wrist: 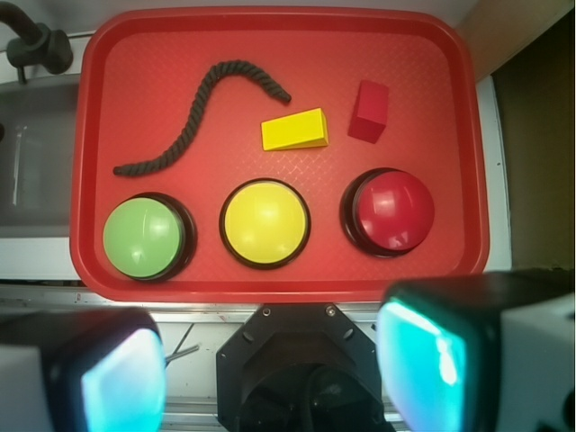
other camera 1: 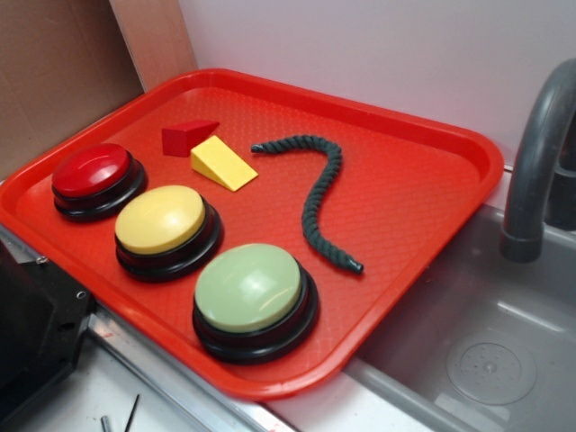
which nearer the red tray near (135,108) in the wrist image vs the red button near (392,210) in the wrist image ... The red button
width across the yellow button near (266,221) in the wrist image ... 0.081 m
